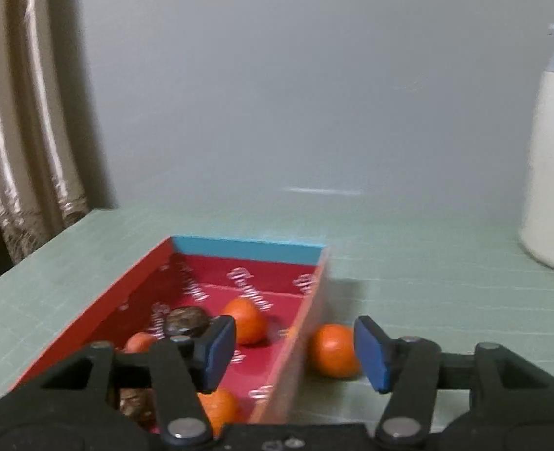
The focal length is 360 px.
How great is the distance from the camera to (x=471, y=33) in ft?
1.18

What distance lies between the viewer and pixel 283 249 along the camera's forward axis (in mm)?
327

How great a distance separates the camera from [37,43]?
51.2cm

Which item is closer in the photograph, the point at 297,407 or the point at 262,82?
the point at 297,407

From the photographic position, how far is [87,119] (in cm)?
64.5

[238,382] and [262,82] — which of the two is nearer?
[238,382]

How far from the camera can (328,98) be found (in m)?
0.47

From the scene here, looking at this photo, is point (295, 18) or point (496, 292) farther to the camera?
point (295, 18)

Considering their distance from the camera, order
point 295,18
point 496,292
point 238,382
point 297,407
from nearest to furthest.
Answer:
point 297,407 < point 238,382 < point 496,292 < point 295,18

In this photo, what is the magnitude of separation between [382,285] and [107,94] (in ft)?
1.91

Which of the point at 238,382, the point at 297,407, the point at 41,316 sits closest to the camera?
the point at 297,407

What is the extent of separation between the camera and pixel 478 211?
44.9cm

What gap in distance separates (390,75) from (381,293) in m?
0.28

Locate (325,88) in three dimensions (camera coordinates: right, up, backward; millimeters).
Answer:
(63, 185, -465)

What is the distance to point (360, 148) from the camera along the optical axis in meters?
0.48

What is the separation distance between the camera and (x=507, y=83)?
0.37 m

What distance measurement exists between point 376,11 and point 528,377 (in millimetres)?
457

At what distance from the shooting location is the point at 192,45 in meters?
0.50

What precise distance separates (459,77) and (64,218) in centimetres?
73.3

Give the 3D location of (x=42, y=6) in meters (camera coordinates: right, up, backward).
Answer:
(-0.451, 0.418, -0.491)

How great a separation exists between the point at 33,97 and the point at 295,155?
536 mm

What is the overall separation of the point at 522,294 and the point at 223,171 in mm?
457

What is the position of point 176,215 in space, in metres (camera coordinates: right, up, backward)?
(-0.159, 0.016, -0.563)
